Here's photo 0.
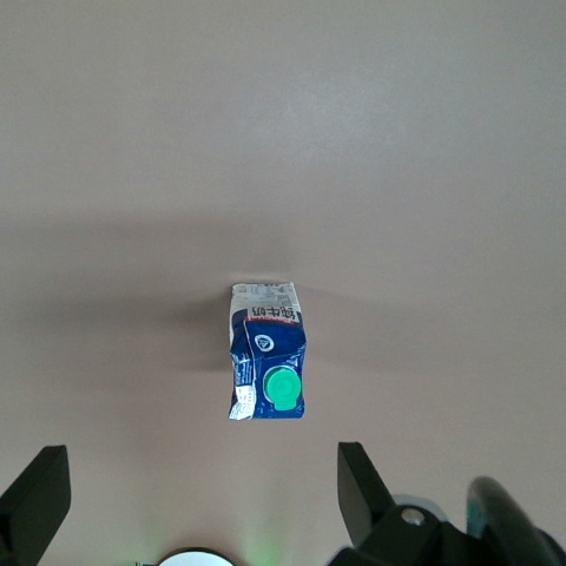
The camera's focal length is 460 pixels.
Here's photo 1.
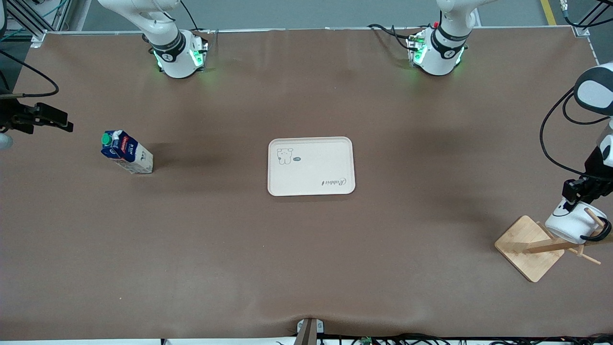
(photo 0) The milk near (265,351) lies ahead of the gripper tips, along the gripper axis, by twenty-three centimetres.
